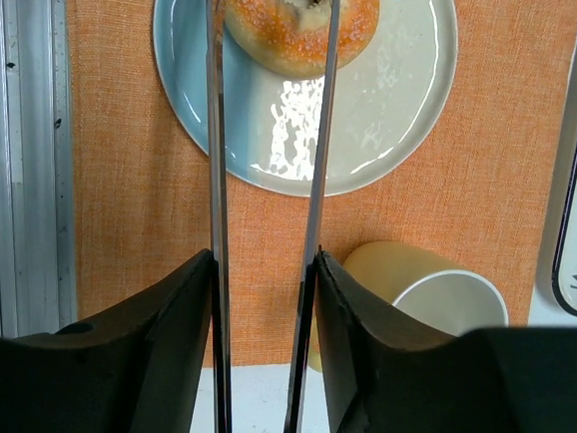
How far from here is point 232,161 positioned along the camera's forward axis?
0.873ft

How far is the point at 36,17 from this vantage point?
0.812ft

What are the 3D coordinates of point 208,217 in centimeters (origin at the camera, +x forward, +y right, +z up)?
(27.8, -5.7, -0.1)

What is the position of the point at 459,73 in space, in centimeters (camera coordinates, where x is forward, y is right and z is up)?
(29.4, 12.9, 10.8)

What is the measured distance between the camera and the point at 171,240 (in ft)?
0.90

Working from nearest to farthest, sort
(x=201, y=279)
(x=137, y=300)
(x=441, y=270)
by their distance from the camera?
1. (x=137, y=300)
2. (x=201, y=279)
3. (x=441, y=270)

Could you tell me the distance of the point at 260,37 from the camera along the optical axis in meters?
0.23

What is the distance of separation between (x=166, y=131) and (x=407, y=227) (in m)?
0.20

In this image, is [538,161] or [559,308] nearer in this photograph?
[538,161]

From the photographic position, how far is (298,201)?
0.29 metres

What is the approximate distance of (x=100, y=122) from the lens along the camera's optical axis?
250mm

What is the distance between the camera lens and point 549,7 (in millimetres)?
290

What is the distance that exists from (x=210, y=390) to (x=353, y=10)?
0.29 metres

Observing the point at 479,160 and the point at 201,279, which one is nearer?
the point at 201,279

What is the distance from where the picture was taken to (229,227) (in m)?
0.28

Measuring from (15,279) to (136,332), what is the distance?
26.5 centimetres

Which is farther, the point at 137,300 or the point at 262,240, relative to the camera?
the point at 262,240

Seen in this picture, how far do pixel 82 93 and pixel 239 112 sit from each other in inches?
3.94

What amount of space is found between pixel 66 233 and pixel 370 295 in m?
0.26

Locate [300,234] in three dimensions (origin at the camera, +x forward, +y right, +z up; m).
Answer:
(0.293, 0.009, -0.014)

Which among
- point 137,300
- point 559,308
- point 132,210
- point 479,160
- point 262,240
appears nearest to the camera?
point 137,300

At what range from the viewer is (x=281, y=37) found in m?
0.23

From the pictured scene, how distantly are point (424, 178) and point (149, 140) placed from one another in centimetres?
20.6
